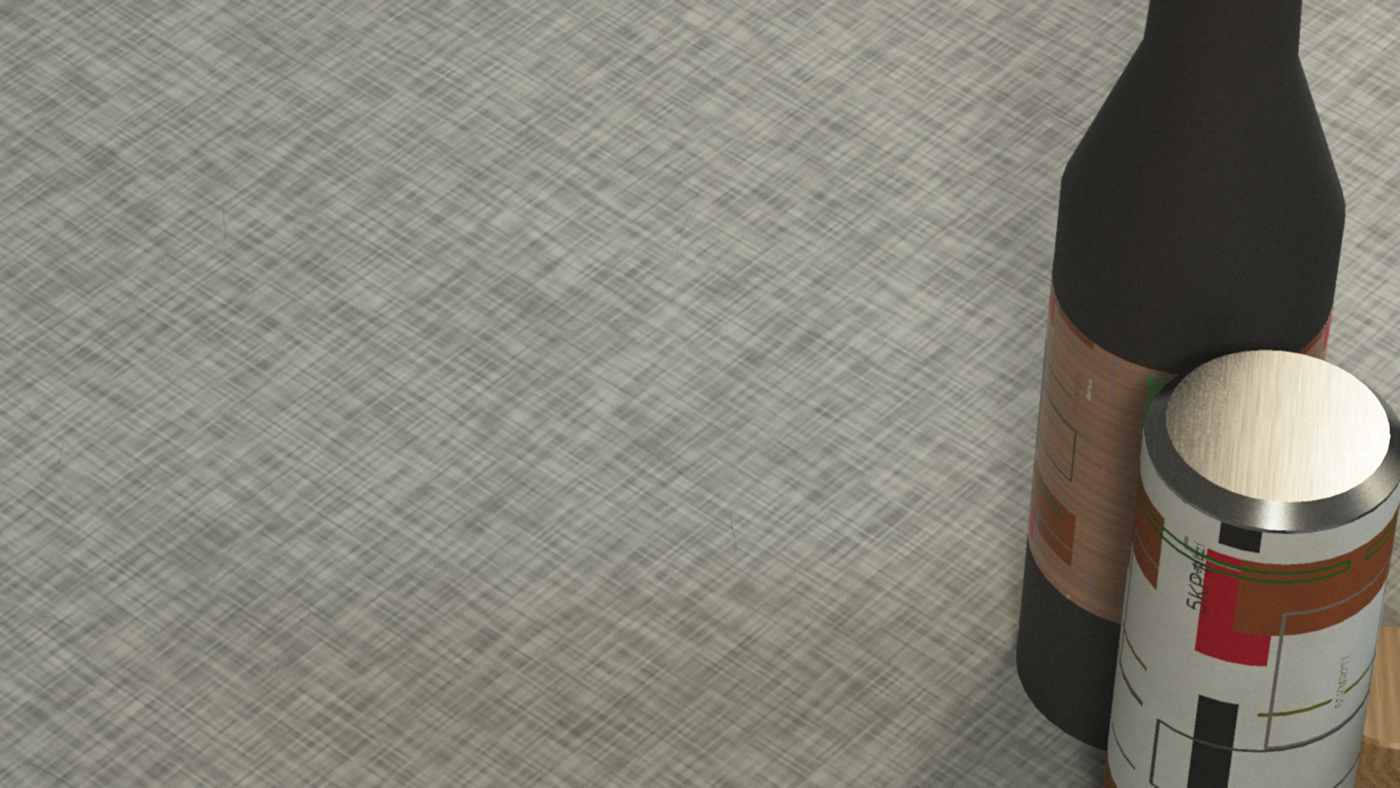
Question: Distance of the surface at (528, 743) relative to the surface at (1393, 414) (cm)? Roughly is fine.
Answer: 22 cm

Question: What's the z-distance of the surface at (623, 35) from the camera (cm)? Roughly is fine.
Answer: 137 cm

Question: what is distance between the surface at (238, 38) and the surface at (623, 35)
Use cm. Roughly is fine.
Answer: 10 cm

